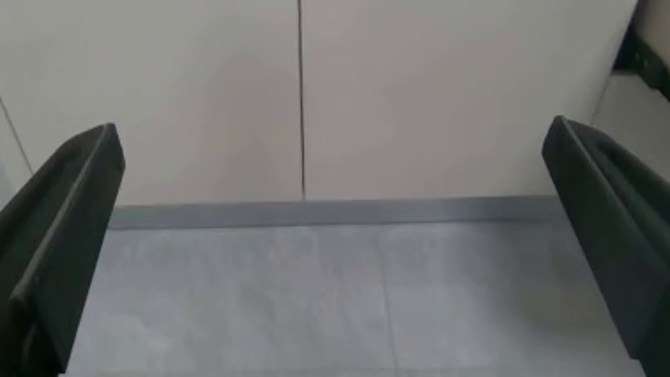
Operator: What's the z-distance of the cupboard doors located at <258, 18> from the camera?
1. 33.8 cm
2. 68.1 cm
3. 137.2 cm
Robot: 2
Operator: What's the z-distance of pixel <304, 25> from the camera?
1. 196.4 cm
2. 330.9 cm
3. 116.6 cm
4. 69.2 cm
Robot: 4
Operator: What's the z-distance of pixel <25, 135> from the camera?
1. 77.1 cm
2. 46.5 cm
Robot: 1
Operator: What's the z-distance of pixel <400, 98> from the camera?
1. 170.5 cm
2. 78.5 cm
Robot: 2
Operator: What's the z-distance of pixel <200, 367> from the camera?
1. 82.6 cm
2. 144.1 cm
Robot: 1
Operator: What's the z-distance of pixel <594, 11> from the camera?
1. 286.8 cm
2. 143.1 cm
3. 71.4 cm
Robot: 3
